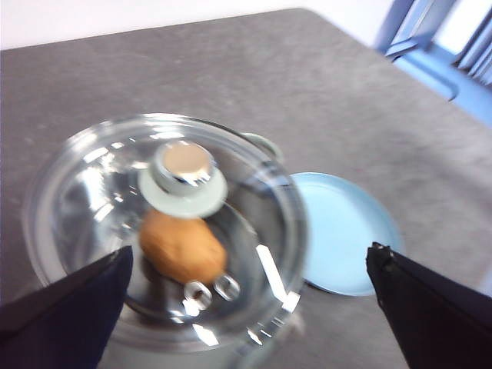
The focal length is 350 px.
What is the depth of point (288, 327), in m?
0.406
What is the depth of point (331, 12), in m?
1.179
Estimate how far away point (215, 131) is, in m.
0.393
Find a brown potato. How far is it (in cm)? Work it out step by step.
Location: (182, 247)
Edges: (139, 241), (227, 258)
Span in the image = sqrt((227 - 139)**2 + (258 - 241)**2) = 90 px
Physical span ~ 9.1 cm
Distance from the camera = focal length * physical span / span in the image = 350 * 9.1 / 90 = 35.4 cm
